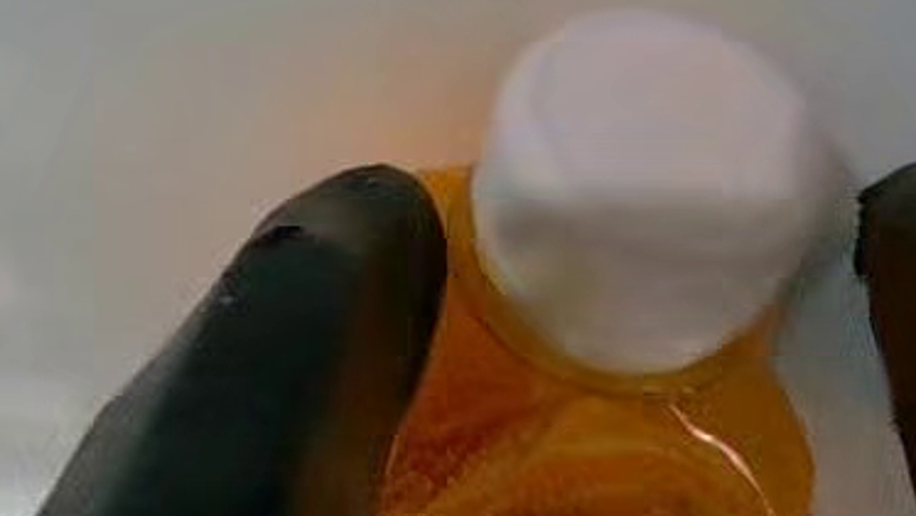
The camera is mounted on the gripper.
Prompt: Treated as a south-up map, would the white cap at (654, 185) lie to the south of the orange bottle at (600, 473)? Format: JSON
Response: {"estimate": "yes"}

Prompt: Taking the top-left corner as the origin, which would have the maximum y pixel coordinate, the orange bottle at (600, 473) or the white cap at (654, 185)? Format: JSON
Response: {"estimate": "the orange bottle"}

